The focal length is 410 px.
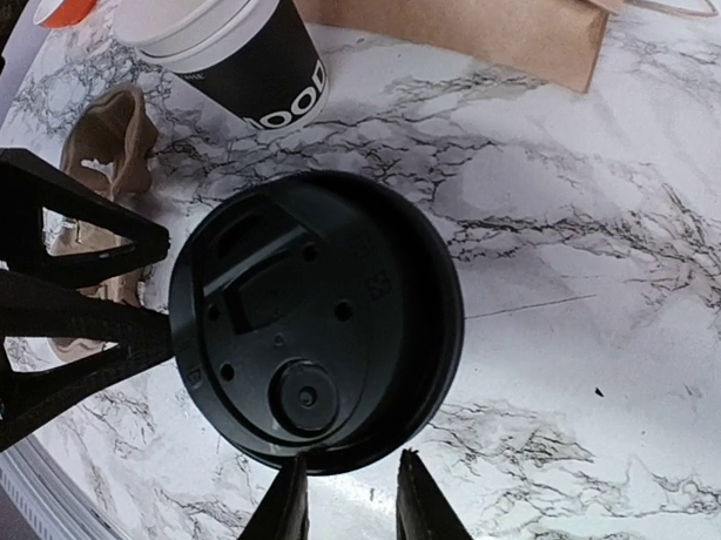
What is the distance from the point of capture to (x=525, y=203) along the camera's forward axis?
0.207 m

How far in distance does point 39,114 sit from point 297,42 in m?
0.445

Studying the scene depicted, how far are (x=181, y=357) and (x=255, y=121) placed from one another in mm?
171

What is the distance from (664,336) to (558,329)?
0.206ft

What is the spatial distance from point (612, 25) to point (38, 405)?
14.21 inches

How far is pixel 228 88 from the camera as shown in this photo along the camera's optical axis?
190mm

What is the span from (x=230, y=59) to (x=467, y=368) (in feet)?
0.632

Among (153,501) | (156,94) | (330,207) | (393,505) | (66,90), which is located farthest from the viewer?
(66,90)

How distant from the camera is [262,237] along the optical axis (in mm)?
104

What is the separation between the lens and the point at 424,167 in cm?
22.6

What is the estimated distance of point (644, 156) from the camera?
190mm

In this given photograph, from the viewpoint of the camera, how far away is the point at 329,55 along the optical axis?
10.28 inches

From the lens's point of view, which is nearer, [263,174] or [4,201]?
[4,201]

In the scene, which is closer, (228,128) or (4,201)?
(4,201)

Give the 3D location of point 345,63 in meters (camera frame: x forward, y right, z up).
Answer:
(0.255, -0.009, 0.142)

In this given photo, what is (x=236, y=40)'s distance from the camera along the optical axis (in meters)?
0.157

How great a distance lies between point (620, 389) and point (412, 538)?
0.525ft

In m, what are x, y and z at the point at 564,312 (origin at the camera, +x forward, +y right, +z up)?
(0.191, 0.105, -0.022)

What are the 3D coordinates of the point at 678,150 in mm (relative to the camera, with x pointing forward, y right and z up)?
(183, 190, 70)

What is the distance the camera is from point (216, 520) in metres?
0.224

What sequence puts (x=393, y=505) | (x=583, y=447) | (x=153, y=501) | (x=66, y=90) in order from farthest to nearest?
1. (x=66, y=90)
2. (x=153, y=501)
3. (x=393, y=505)
4. (x=583, y=447)

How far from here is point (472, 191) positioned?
0.216 m

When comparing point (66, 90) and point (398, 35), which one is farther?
point (66, 90)
